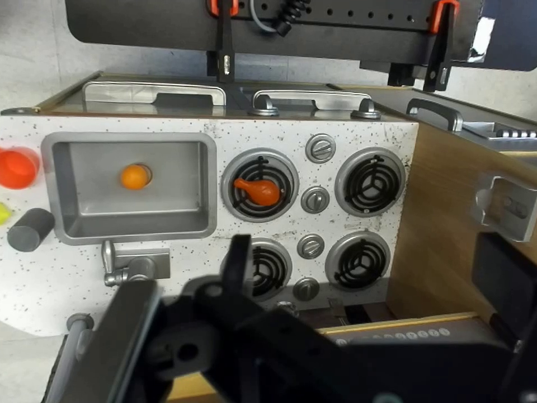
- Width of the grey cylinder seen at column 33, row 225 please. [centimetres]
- 4.7 centimetres
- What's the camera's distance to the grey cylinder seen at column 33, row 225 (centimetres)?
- 57.4 centimetres
